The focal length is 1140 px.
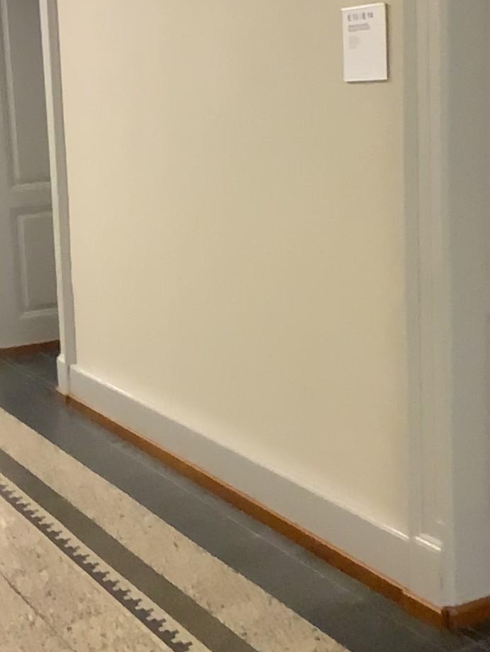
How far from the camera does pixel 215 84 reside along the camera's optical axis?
403 cm

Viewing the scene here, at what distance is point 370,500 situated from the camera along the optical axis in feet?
11.6

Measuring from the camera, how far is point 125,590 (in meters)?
3.57

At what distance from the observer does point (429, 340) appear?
3.13 metres

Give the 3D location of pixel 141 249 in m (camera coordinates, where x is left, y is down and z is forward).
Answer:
(0.43, -0.32, 4.76)

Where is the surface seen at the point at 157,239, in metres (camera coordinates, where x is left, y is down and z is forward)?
(0.35, -0.35, 4.61)

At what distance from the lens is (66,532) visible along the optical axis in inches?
159

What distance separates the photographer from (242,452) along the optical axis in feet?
13.8

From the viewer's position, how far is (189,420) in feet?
14.9

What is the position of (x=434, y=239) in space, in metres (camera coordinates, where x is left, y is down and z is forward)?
(-0.51, -0.23, 3.02)

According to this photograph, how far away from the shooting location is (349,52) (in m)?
3.29

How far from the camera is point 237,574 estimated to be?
143 inches
